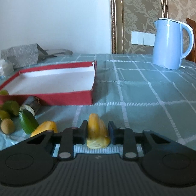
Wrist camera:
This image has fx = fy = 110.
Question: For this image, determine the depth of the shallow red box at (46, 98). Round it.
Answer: Roughly 22cm.

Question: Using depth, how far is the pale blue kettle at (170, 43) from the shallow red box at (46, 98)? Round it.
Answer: Straight line: 52cm.

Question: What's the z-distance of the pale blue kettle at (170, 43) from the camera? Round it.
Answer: Depth: 38cm.

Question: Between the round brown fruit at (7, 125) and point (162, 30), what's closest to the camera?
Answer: Closer: the round brown fruit at (7, 125)

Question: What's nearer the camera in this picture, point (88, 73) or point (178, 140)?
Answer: Looks like point (178, 140).

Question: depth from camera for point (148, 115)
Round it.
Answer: Around 20cm.

